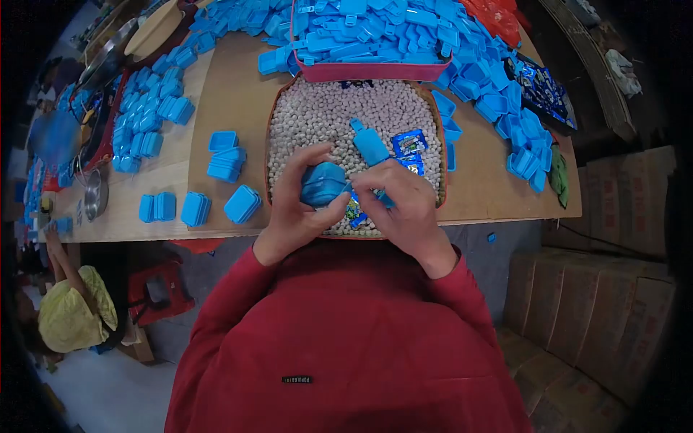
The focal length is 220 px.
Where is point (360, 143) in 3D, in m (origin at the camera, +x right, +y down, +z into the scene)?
(0.023, -0.126, 0.327)

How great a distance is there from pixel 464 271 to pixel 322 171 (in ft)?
0.755

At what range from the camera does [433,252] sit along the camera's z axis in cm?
23.5

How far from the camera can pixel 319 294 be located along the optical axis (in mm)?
248

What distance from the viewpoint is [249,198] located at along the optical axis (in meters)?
0.327

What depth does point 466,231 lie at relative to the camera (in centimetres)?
114.5

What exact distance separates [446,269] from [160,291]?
6.133ft

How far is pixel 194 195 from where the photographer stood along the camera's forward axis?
0.330 m

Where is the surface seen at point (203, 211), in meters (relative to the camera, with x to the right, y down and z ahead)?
(-0.259, -0.024, 0.344)

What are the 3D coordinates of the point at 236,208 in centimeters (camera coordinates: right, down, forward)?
(-17.8, -2.6, 33.0)

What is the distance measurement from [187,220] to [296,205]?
0.836ft

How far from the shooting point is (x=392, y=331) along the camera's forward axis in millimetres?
204

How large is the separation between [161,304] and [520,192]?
2136mm

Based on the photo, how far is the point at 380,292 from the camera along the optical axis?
0.847ft

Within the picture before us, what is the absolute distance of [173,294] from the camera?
114.7cm

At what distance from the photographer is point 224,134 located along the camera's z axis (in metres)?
0.353
